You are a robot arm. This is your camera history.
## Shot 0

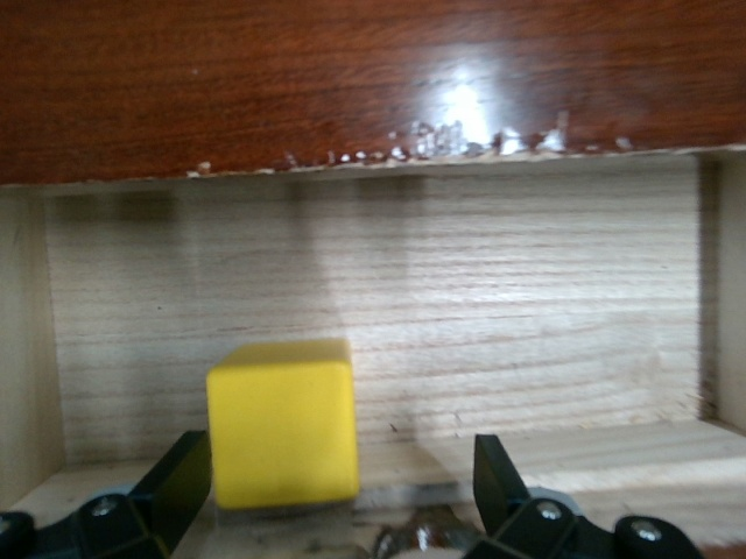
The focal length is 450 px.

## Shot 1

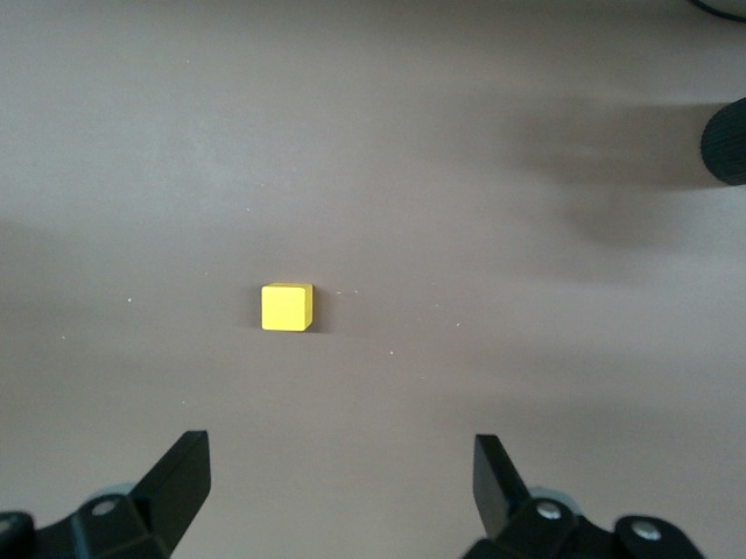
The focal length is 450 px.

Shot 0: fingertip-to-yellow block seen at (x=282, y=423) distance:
1.1 inches
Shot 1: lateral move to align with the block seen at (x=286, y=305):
left 3.4 inches
